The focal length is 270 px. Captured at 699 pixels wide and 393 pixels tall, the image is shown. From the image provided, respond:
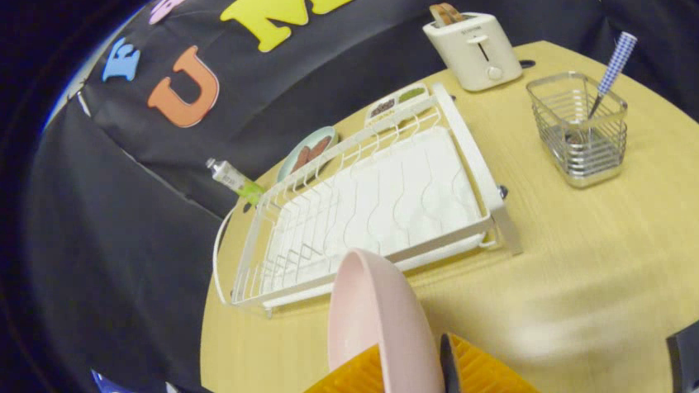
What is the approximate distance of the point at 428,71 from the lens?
2.288ft

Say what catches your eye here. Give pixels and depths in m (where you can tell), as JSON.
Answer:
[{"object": "wooden table", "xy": [631, 261], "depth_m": 0.121}, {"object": "spoon", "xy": [615, 66]}, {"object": "metal wire basket", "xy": [581, 142]}, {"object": "pink plate", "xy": [383, 327]}, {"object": "cream toaster", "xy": [472, 50], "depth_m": 0.359}, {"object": "dark clamp", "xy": [696, 352]}]

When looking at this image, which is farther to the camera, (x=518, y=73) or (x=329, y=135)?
(x=329, y=135)

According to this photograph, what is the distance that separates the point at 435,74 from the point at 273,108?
0.516m

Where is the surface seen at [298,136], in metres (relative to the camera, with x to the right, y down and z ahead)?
(-0.186, -0.240, 0.902)

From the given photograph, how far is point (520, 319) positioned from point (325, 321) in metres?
0.242

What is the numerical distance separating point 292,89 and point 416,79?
382mm

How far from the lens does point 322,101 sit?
2.652ft

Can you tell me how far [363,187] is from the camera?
44.7 centimetres

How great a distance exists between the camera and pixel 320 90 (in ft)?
2.555

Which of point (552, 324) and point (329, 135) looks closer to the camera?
point (552, 324)

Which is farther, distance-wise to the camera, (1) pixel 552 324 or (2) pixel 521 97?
(2) pixel 521 97

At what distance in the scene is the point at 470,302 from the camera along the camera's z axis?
0.209 m

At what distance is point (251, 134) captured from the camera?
88.9 centimetres

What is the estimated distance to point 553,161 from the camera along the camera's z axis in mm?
245

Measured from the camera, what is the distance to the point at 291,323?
0.358 meters

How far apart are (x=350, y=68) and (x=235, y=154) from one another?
542mm

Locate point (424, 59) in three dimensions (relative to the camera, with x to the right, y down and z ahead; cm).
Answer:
(18.0, -47.8, 66.8)
